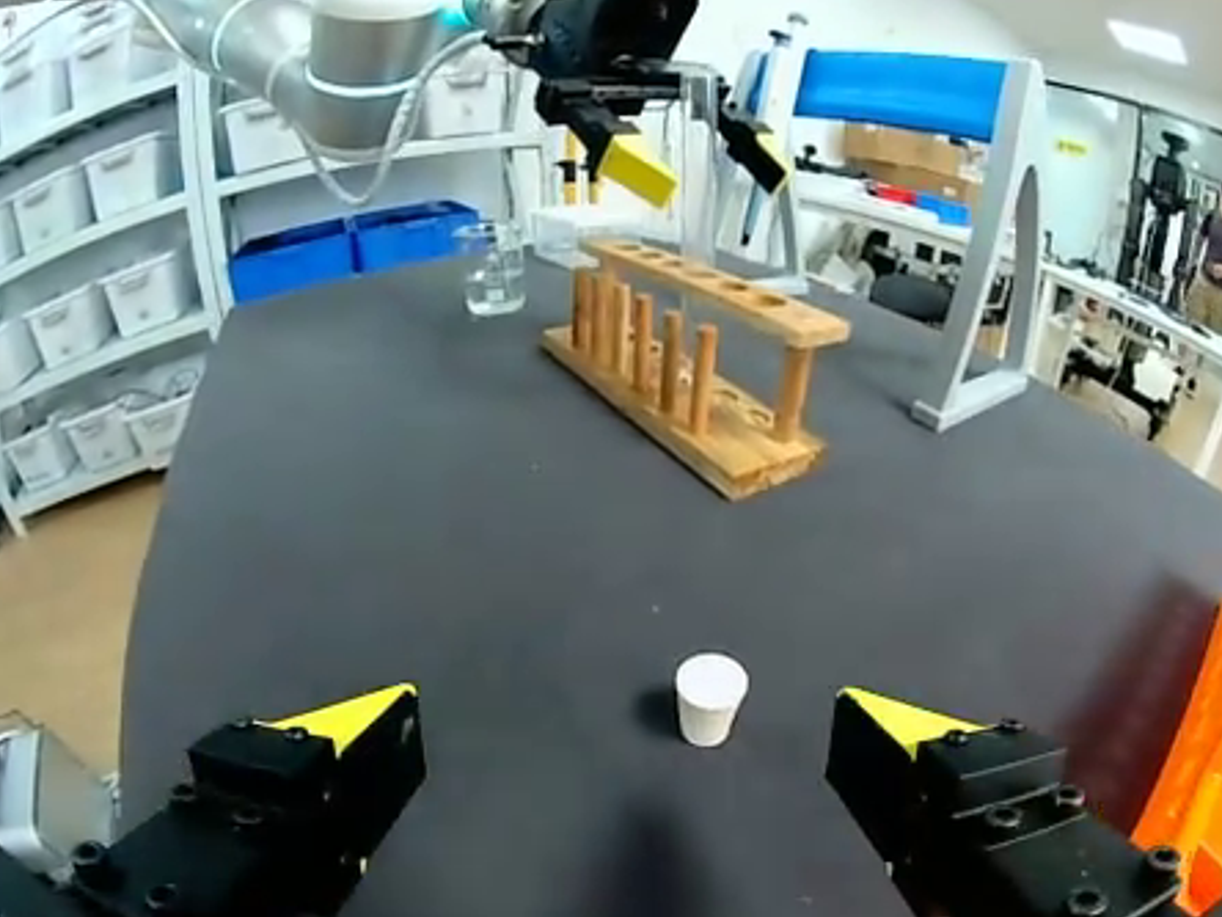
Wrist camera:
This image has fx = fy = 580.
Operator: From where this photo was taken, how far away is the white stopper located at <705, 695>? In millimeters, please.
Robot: About 159 millimeters
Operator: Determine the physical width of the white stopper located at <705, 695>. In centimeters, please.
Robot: About 2.0 centimeters
